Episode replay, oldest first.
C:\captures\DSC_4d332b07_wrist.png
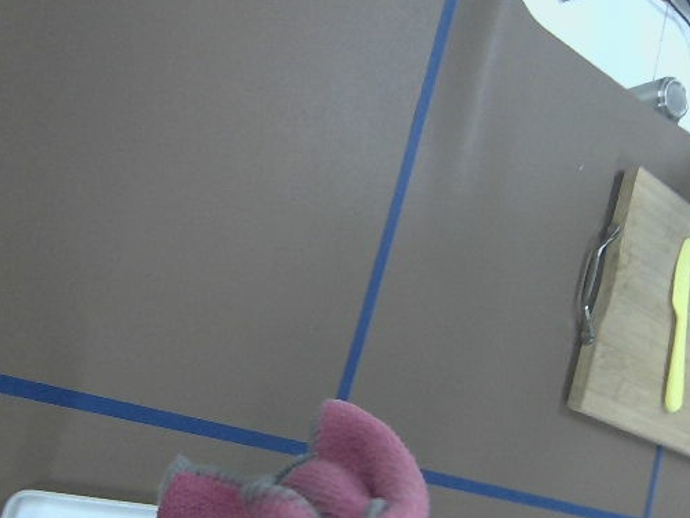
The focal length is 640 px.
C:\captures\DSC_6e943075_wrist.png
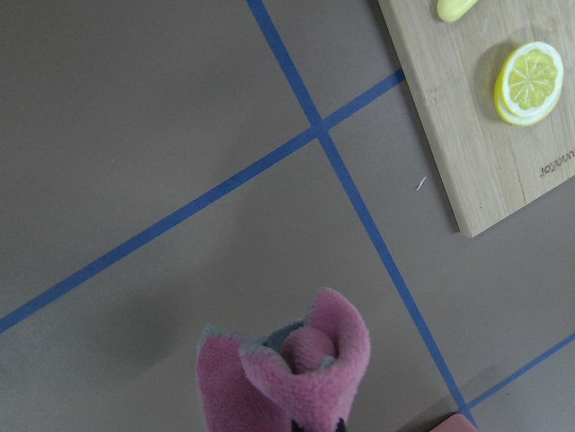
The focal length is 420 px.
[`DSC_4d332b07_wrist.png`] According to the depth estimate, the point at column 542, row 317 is 22.6 in from the camera.
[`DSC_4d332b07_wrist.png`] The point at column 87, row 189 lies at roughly 14.6 in from the camera.
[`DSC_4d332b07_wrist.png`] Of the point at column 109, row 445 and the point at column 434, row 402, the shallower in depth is the point at column 109, row 445.
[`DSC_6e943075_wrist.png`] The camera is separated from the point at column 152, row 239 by 13.2 in.
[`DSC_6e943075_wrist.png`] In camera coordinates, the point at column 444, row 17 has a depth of 12.3 in.
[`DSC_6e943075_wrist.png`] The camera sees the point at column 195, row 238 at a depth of 13.6 in.
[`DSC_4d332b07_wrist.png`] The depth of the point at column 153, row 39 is 15.6 in.
